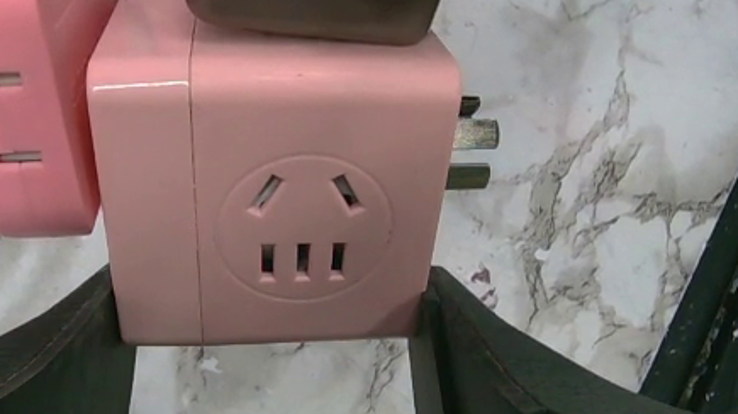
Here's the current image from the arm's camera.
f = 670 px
lens-to-pink adapter at [273, 170] distance ... 11.1 cm
width of the pink adapter at [273, 170] ... 5.8 cm
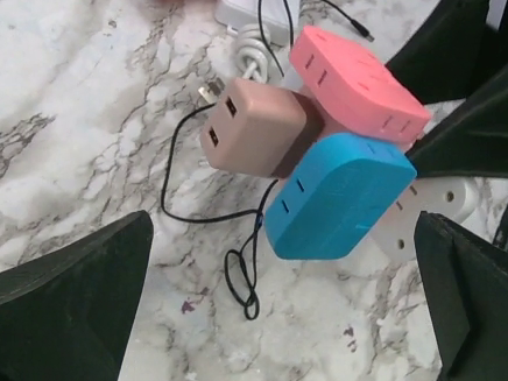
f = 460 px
lens-to-blue plug at [351, 177] distance ... 18.8 cm
width of the blue plug at [351, 177] ... 6.8 cm
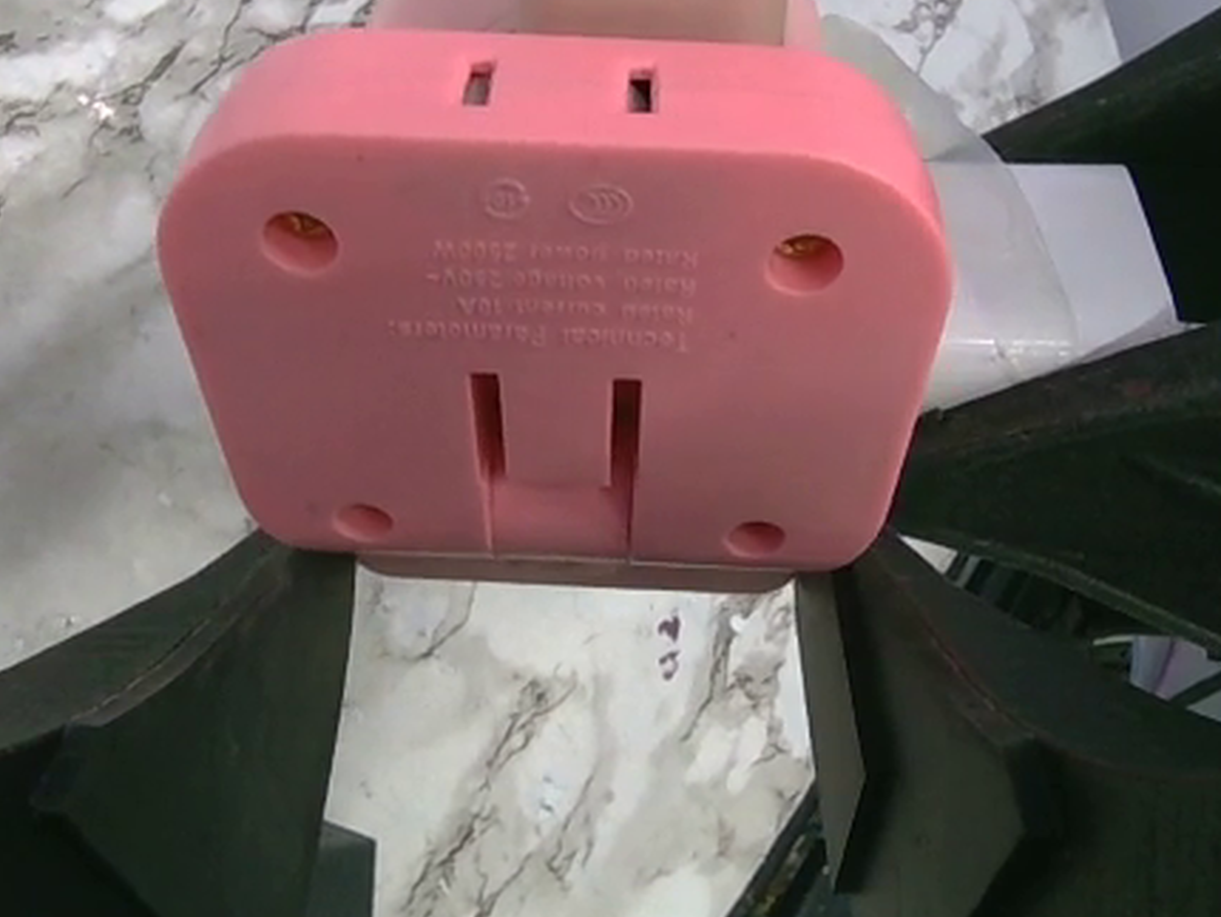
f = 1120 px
lens-to-pink block at [560, 305] distance ... 9.2 cm
width of the pink block at [560, 305] ... 6.4 cm
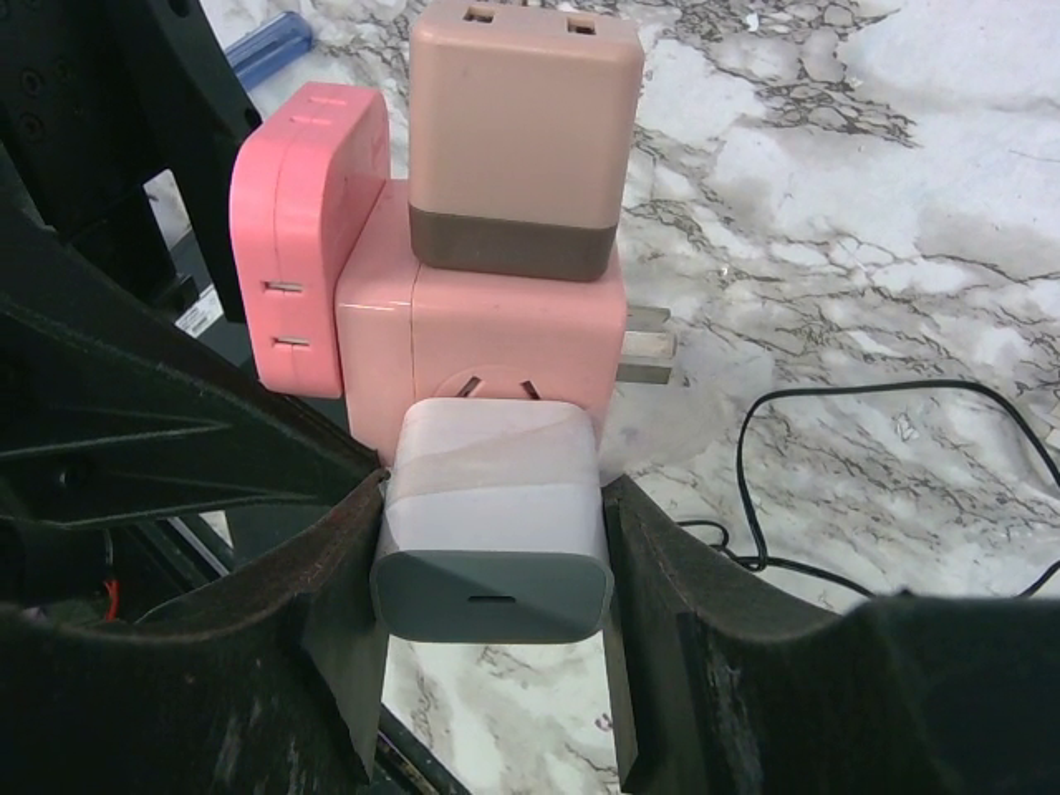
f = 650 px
lens-to-pink block at [310, 173] distance ... 11.4 cm
width of the white charger at [491, 555] ... 3.8 cm
